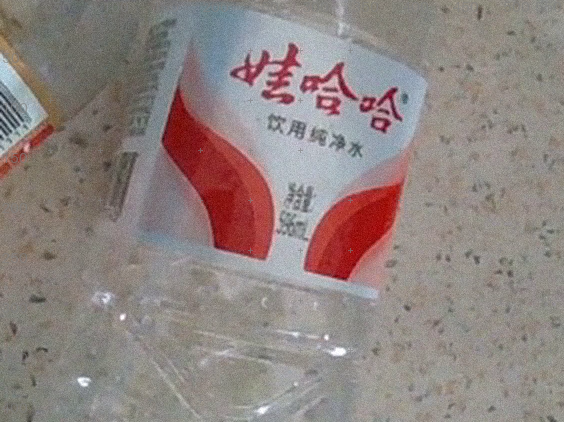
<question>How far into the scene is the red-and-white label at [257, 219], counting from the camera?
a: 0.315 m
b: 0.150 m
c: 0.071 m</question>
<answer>b</answer>
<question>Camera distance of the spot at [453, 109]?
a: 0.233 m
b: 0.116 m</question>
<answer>a</answer>
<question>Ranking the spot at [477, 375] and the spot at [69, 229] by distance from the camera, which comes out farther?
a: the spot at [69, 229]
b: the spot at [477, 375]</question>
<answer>b</answer>
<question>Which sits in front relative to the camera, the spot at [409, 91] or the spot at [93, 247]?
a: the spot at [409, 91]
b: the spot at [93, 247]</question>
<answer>a</answer>
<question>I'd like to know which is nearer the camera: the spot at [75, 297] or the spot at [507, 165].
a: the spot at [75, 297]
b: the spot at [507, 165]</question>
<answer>a</answer>
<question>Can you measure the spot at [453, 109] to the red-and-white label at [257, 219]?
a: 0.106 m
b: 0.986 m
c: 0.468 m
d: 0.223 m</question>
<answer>a</answer>
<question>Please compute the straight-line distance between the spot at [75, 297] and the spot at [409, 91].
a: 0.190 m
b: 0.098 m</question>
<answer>b</answer>
